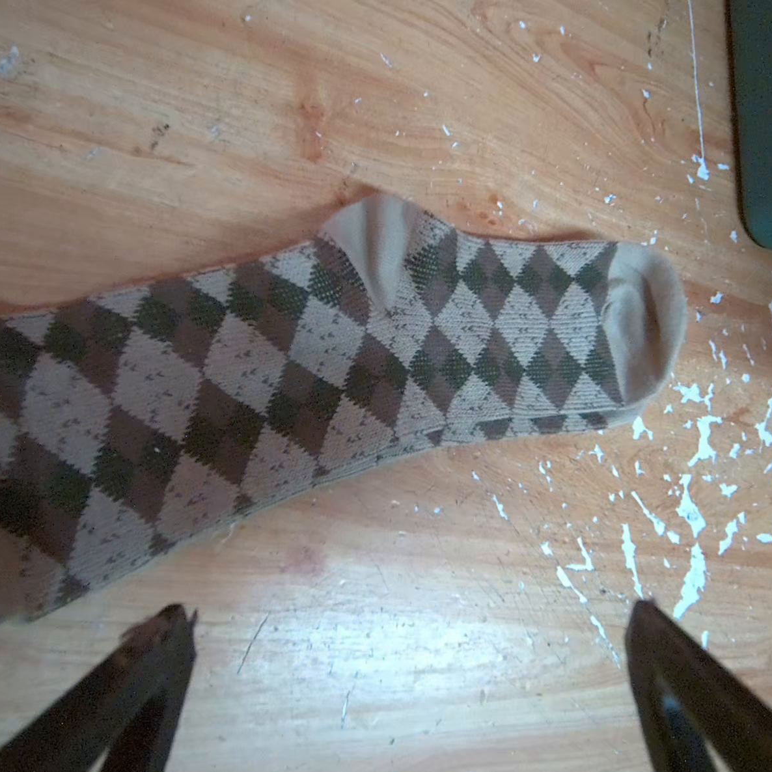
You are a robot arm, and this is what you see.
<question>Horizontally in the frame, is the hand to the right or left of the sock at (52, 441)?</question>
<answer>right</answer>
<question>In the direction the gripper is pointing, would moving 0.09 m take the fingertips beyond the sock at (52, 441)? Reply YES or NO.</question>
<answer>YES</answer>
